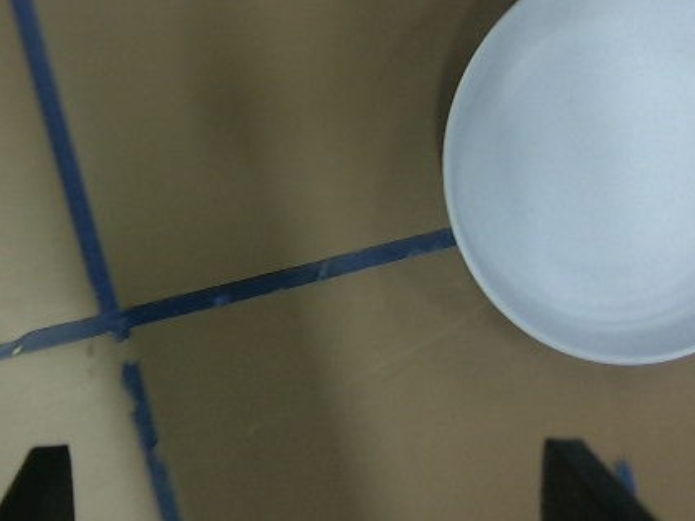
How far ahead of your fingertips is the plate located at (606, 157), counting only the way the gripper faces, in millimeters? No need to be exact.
238 millimetres.

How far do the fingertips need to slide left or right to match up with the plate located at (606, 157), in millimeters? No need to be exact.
Around 172 millimetres right.

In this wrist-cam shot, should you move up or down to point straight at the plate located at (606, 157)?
Shift up.

